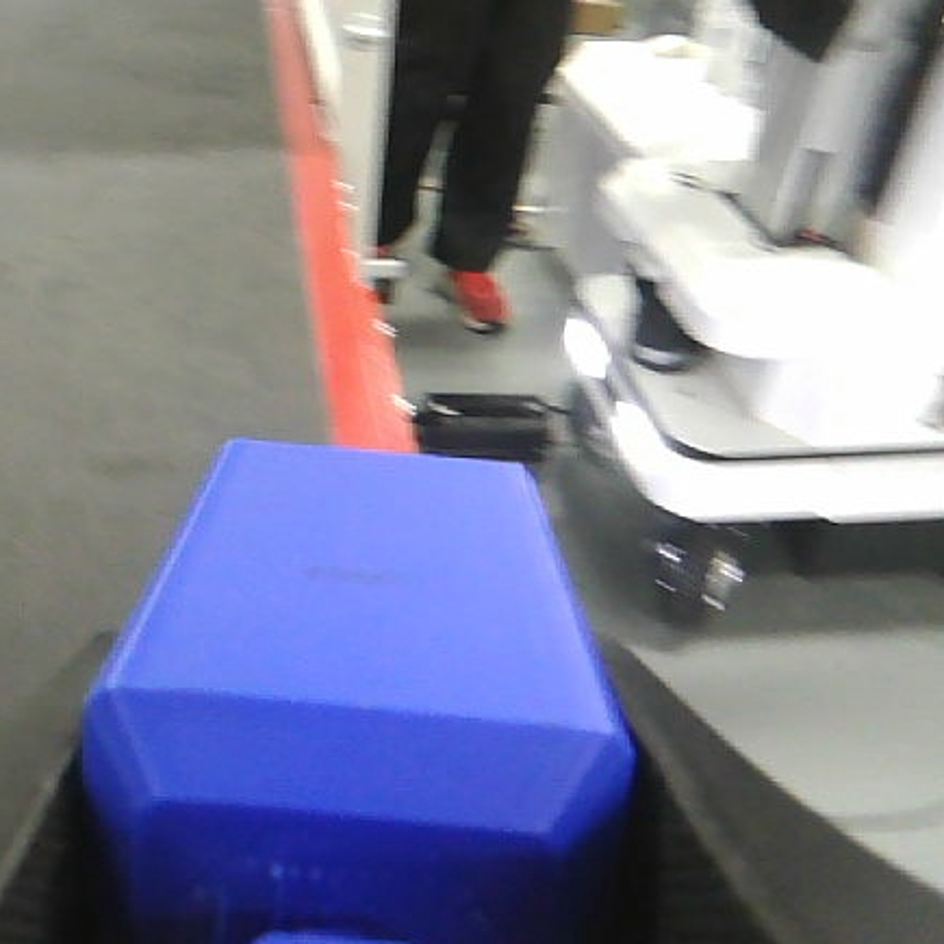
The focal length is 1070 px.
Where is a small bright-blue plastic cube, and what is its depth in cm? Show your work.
Position in the image: (356, 734)
Edge pixels: (85, 720), (619, 720)
Apparent size = 619 - 85 = 534 px
Actual size ≈ 4.4 cm
Depth = focal length × actual size / apparent size = 1070 × 4.4 / 534 = 8.8 cm
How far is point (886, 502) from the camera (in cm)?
148.0
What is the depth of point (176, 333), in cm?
60.5
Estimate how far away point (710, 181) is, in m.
1.571
